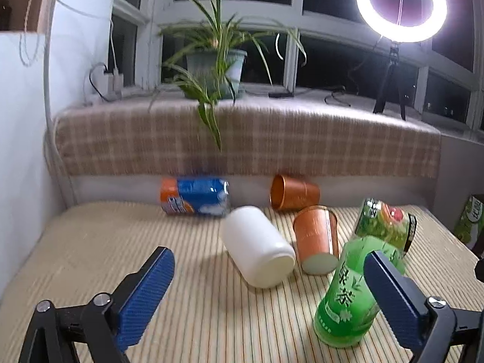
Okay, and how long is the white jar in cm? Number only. 11.4
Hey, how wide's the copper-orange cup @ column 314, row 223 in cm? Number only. 5.8
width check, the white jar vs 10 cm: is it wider No.
